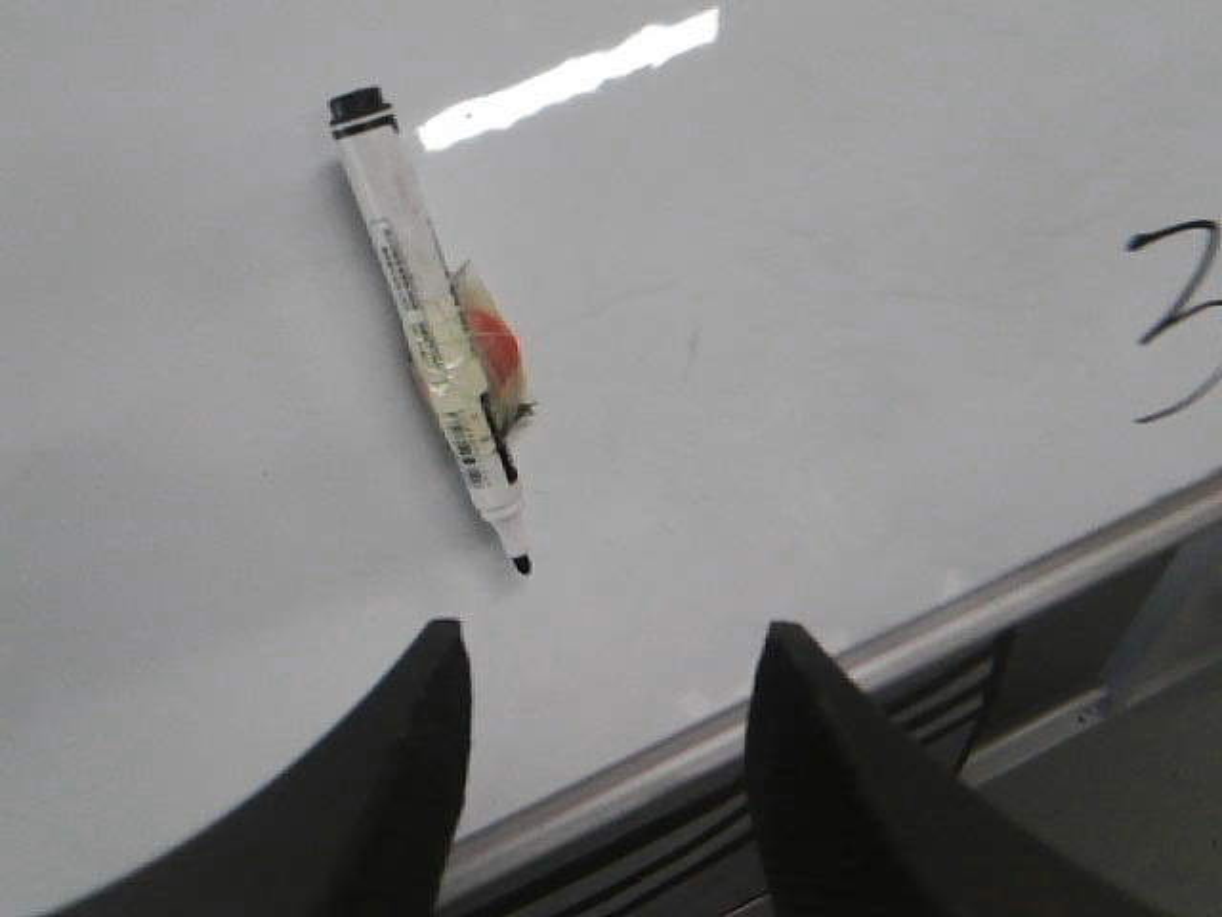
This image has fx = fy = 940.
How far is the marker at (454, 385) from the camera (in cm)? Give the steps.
True size ≈ 13.5 cm
Endpoints: (351, 92), (520, 571)
Size in the image = sqrt((520 - 351)^2 + (571 - 92)^2) = 508 px
Depth = focal length * true size / size in the image = 940 * 13.5 / 508 = 25.0 cm
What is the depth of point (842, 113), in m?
0.279
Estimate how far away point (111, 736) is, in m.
0.274
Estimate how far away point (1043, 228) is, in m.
0.305
